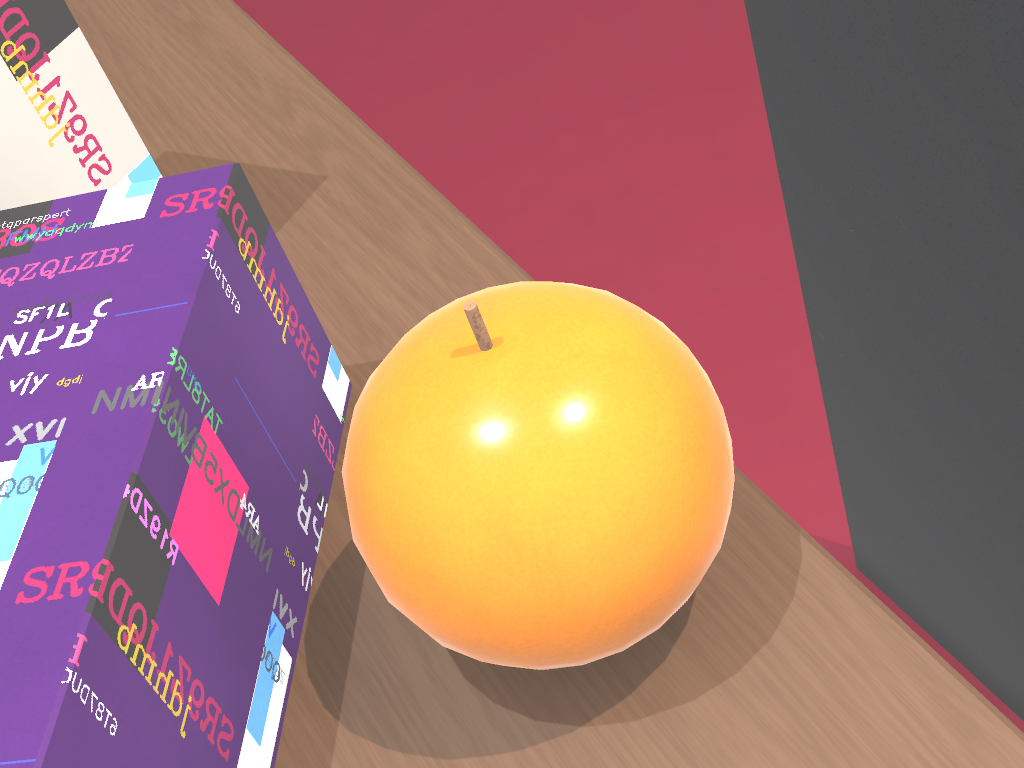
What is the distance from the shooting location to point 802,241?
93.5 centimetres

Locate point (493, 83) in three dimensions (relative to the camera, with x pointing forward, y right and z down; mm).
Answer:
(1846, -23, -377)

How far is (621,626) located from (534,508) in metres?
0.031

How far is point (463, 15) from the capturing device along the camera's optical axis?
78.28 inches

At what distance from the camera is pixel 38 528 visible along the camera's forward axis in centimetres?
26.2

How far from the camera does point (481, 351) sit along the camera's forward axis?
0.267 metres

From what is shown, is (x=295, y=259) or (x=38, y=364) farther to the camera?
(x=295, y=259)

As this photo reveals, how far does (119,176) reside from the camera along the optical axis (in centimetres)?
40.2

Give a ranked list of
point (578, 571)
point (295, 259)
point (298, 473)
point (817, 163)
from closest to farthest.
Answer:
point (578, 571)
point (298, 473)
point (295, 259)
point (817, 163)

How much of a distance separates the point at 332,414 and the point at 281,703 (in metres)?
0.080

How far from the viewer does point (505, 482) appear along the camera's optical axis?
254mm

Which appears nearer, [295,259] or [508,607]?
[508,607]

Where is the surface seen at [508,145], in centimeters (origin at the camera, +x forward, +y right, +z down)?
(174.1, -0.4, -28.2)

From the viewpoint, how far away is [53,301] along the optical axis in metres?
0.312

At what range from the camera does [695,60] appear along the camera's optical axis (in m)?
1.755

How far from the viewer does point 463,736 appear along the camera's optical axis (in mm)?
296

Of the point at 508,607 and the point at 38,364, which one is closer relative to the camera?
the point at 508,607

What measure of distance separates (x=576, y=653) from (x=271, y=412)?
0.317ft

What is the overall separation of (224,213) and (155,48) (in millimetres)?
255

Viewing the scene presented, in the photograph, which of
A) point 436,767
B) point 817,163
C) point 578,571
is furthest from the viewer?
point 817,163

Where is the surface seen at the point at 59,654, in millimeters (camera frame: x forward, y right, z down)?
(239, -73, 44)

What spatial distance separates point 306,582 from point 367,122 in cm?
158.5

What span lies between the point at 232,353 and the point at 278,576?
49mm
